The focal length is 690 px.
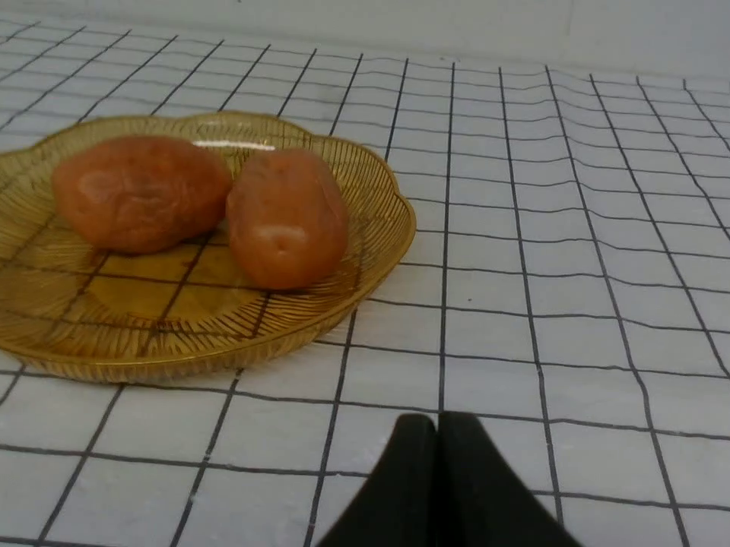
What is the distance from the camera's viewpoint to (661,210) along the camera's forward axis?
0.48 metres

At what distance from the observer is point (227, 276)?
0.39 meters

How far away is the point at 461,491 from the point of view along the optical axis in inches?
3.46

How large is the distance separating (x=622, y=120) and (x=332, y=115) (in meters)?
0.26

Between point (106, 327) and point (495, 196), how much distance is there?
0.882 ft

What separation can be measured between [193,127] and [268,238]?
161 millimetres

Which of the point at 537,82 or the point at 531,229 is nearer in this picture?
the point at 531,229

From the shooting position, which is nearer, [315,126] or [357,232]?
[357,232]

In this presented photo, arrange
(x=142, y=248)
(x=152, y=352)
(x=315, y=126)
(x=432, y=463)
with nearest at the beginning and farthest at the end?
(x=432, y=463) < (x=152, y=352) < (x=142, y=248) < (x=315, y=126)

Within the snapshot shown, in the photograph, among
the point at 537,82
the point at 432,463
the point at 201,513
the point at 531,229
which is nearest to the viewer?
the point at 432,463

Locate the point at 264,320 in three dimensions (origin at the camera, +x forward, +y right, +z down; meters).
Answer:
(0.363, -0.052, 0.024)

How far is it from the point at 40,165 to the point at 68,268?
8.0cm

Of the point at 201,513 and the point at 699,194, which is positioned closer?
the point at 201,513

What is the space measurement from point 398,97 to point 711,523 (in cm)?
46.0

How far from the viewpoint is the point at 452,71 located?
69.6 cm

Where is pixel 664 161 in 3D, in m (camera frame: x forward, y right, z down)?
(0.541, 0.240, -0.090)

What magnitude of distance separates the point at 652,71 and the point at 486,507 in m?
0.73

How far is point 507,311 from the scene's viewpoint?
376mm

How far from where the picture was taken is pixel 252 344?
0.30 m

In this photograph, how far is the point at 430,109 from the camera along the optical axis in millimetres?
614

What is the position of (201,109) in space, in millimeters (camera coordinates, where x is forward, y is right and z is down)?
(591, -135, -137)

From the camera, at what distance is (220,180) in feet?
1.34

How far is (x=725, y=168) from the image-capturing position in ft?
1.76
